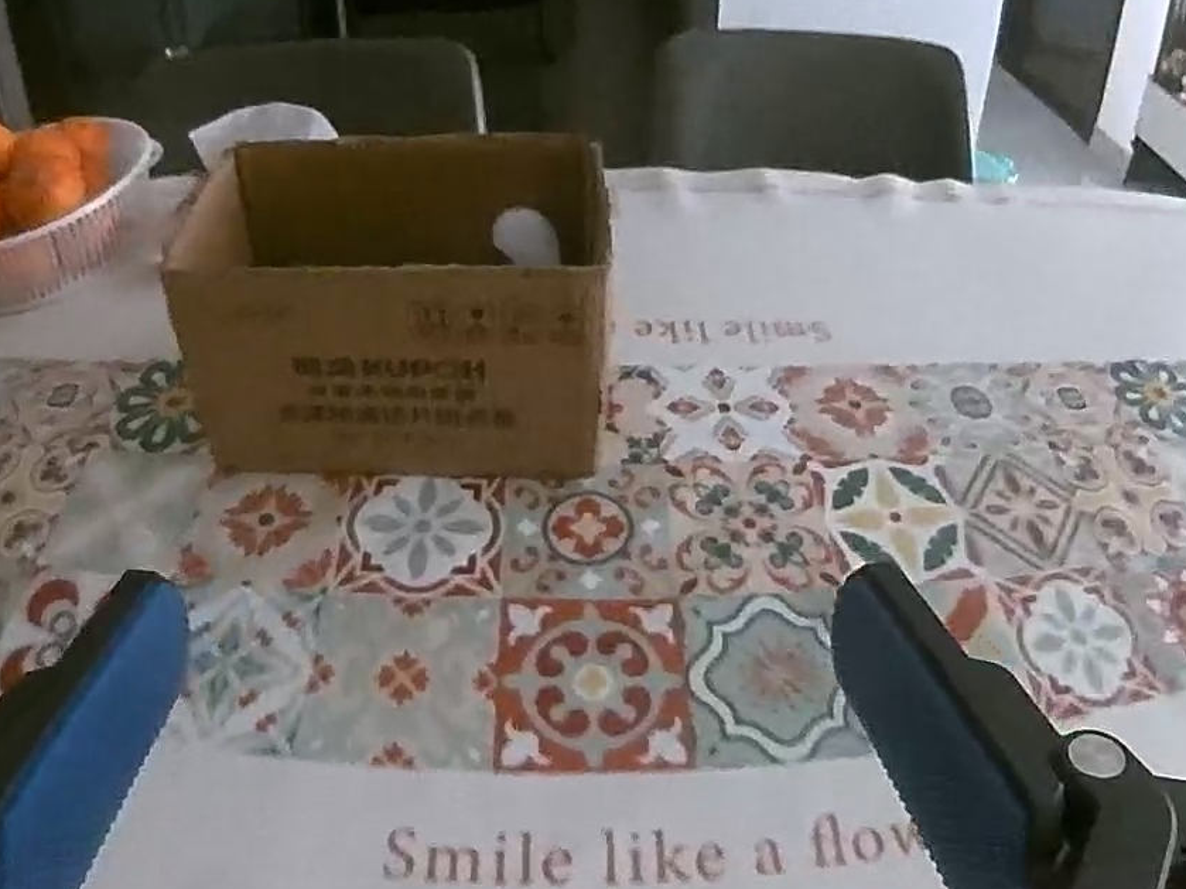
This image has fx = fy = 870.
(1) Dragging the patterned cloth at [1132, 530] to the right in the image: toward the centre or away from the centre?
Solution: away from the centre
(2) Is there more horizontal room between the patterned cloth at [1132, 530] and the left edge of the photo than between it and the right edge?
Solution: yes
